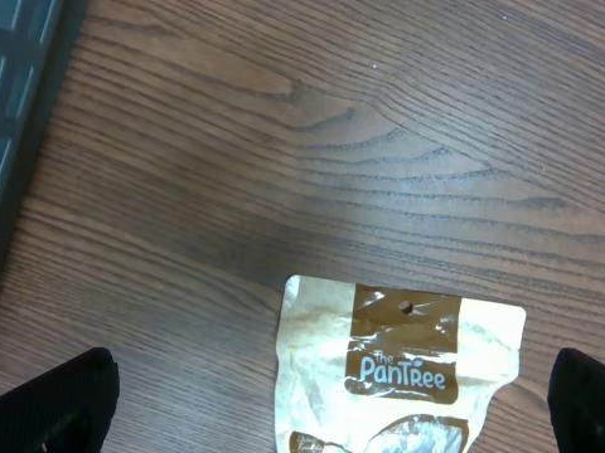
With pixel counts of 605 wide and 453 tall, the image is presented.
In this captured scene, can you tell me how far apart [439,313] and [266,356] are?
0.116 meters

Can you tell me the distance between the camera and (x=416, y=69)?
0.239 metres

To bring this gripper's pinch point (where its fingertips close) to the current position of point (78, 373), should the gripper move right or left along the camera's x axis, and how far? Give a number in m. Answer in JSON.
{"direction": "left", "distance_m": 0.047}

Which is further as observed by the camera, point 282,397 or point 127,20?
point 282,397

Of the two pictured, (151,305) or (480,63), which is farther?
(151,305)

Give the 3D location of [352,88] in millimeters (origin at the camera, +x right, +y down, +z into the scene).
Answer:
(30, -82, 241)

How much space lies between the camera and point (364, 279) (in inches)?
10.17

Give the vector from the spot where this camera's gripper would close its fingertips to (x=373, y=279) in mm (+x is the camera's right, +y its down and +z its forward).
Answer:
(41, 0, 163)

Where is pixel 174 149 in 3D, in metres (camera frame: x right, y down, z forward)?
(-0.076, -0.046, 0.248)

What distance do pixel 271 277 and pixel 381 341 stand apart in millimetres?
83

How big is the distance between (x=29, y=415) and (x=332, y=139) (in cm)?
20.6

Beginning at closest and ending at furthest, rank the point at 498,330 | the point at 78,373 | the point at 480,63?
the point at 78,373, the point at 480,63, the point at 498,330

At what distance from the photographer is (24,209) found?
0.254 meters

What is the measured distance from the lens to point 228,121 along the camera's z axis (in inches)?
9.65

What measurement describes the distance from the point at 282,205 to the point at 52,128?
0.465 ft

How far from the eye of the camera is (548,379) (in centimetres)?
8.5

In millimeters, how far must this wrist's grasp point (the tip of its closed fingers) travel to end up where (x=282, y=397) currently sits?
193

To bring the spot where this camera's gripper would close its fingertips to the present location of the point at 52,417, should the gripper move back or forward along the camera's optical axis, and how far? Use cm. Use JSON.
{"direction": "back", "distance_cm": 2.5}

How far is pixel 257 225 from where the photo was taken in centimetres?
25.4

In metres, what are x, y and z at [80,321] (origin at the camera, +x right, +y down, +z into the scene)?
(-0.140, 0.060, 0.265)

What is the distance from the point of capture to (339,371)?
268mm

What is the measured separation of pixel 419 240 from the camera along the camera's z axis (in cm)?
25.4

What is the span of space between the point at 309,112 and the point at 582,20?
6.80 inches

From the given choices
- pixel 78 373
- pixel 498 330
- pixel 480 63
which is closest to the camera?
pixel 78 373

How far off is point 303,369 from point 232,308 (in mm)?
61

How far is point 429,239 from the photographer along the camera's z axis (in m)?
0.254
